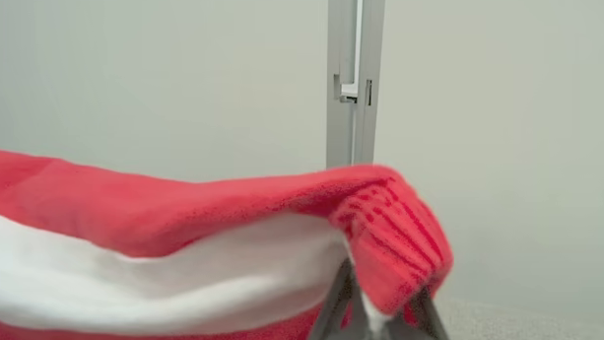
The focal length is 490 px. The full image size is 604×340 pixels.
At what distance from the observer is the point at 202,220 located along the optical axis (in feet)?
0.37

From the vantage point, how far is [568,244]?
0.62 meters

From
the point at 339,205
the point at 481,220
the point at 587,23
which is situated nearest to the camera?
the point at 339,205

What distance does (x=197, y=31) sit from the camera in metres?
0.78

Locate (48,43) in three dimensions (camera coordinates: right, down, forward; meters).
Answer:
(-0.430, -0.212, 0.909)

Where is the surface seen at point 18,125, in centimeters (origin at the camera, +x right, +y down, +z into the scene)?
(-54.1, -8.1, 100.7)

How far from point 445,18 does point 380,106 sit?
14.2 cm

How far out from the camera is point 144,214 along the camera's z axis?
12.4cm

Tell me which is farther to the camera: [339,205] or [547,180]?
[547,180]

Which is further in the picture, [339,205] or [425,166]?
[425,166]

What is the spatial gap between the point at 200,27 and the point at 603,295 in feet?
2.30

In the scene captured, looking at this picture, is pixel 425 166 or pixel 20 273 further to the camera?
pixel 425 166

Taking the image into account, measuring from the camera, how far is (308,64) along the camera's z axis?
717 millimetres

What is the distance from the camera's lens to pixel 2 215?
0.542ft

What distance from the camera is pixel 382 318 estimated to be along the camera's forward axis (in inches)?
3.19

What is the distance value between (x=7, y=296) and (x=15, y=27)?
93.1 centimetres

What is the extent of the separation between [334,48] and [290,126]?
13.5 cm

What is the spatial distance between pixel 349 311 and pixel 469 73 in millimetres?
597

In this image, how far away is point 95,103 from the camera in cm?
90.7

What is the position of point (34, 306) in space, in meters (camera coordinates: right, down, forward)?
(-0.074, 0.038, 0.140)

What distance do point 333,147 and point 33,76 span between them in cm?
58.2

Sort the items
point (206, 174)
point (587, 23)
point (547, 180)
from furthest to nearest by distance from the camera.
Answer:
1. point (206, 174)
2. point (547, 180)
3. point (587, 23)

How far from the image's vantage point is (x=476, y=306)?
0.40 m
